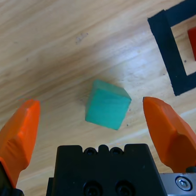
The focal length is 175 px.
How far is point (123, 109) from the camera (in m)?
0.188
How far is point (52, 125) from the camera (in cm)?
24.4
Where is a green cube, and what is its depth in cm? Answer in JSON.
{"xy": [107, 104], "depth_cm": 18.7}
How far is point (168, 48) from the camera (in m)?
0.205
